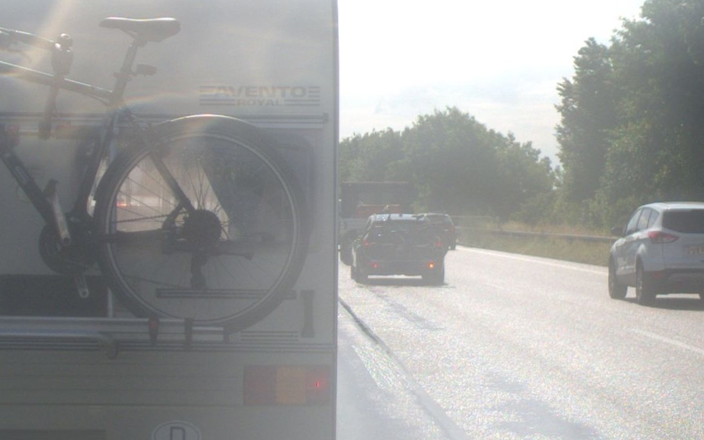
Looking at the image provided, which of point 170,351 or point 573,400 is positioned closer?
point 170,351

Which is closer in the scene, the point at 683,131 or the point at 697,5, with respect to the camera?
the point at 697,5

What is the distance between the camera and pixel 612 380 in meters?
19.6

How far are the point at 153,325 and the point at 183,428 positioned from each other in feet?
1.76

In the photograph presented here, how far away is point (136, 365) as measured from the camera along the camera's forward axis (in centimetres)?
730

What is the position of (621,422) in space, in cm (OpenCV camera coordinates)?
(194, 145, 1584)

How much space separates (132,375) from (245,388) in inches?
15.1

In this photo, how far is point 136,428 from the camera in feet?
24.1

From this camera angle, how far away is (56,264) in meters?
7.16

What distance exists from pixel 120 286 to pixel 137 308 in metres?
0.44

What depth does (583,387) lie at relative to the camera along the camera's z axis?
18756mm

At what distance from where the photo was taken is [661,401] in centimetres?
1748

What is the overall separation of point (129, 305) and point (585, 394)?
1133 cm

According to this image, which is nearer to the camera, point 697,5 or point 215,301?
point 215,301

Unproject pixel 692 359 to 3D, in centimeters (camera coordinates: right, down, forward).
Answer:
(343, 140, 2218)

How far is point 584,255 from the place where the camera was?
70.2 m

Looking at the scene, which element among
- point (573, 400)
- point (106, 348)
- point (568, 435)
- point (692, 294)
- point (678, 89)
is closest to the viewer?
point (106, 348)

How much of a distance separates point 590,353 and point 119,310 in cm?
1641

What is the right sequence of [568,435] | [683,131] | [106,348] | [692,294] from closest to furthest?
[106,348]
[568,435]
[692,294]
[683,131]

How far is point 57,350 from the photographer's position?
6889 mm

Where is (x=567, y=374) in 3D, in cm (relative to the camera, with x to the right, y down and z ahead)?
(199, 141, 2024)

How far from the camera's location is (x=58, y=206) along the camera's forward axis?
688cm

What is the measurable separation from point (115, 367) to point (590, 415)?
368 inches
